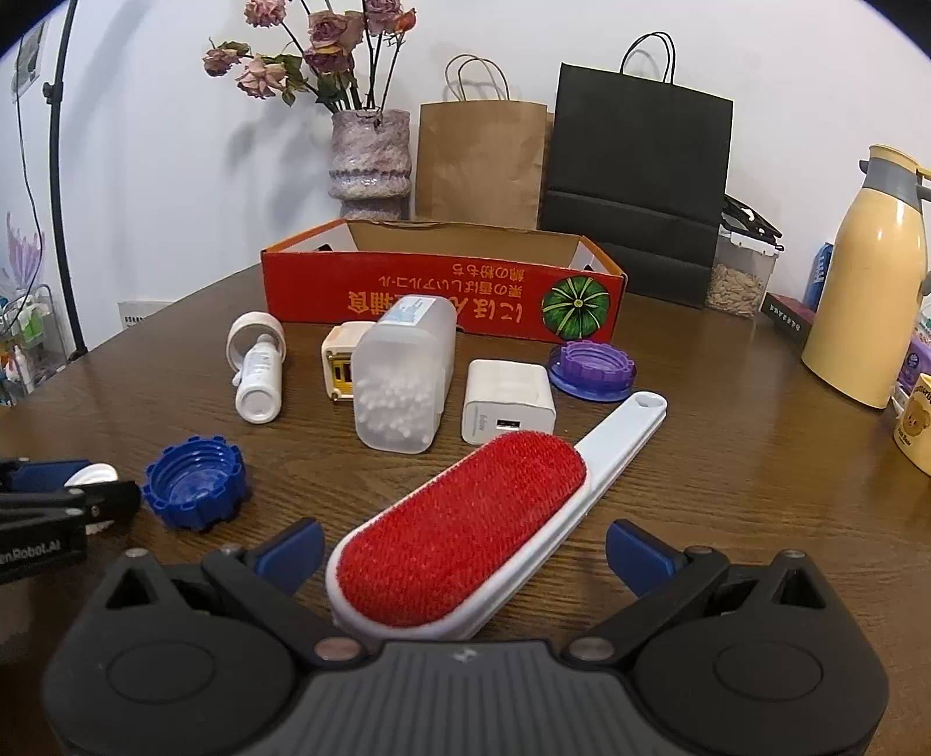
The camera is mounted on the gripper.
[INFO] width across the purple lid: 2.6in.
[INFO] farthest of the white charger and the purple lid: The purple lid.
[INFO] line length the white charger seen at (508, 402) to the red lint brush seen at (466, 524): 3.7in.
